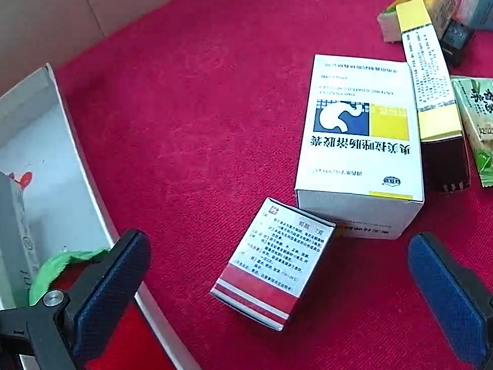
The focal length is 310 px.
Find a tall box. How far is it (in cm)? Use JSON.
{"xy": [359, 174], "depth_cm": 11.6}
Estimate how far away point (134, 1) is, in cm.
28.7
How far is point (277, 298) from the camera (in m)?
0.11
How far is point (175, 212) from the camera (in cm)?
16.7
